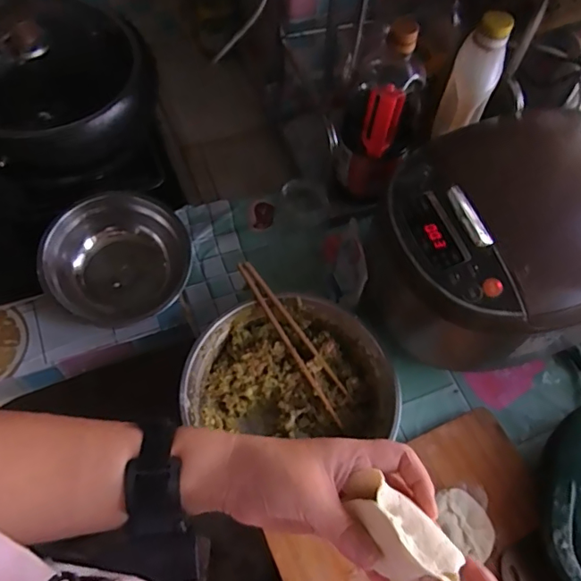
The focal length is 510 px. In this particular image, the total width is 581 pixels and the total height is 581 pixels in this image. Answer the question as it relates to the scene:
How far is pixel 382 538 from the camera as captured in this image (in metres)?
0.316

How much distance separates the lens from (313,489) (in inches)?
13.03

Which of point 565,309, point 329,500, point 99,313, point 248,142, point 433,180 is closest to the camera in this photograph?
point 329,500

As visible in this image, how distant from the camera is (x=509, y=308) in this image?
19.70 inches

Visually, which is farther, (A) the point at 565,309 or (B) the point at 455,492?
(B) the point at 455,492

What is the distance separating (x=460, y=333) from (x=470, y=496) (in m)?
0.190

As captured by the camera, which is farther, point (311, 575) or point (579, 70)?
point (579, 70)

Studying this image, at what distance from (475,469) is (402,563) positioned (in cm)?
35.3

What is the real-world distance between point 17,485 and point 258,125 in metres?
0.746

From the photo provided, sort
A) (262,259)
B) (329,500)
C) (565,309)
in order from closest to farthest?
(329,500) < (565,309) < (262,259)

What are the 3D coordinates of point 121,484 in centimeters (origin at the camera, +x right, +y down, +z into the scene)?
(-11.2, 12.9, 33.8)

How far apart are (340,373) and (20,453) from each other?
40.2 cm

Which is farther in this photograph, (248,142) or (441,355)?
(248,142)

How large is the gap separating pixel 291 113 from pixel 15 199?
0.472m

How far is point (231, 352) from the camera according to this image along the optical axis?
25.12 inches

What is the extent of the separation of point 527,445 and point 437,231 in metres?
0.325

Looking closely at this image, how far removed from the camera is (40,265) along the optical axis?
0.682m

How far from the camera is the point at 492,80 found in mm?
662

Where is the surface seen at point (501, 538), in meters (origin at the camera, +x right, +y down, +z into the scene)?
(0.242, 0.284, 0.583)

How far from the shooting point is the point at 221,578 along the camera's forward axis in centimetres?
129.0

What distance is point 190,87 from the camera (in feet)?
3.231

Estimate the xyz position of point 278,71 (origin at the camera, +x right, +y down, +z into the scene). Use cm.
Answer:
(-2.1, -38.7, 90.2)

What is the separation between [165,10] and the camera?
1.020 metres
